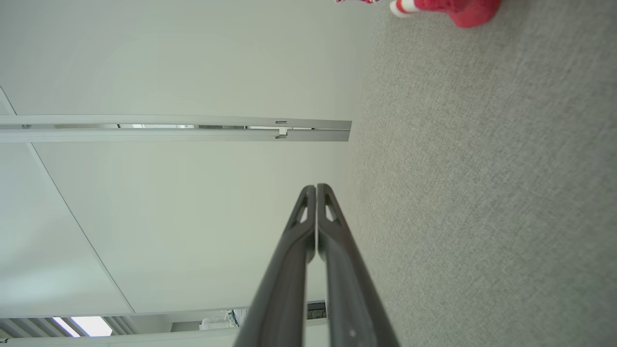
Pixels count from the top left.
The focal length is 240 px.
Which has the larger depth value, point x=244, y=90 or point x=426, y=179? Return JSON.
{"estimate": "point x=244, y=90"}
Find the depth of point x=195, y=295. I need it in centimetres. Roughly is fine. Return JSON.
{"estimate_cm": 103}
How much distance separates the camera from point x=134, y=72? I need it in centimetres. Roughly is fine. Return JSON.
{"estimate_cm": 59}
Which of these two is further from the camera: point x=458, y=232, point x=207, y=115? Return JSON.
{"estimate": "point x=207, y=115"}
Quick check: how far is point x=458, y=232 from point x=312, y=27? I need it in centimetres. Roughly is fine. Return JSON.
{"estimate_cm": 58}
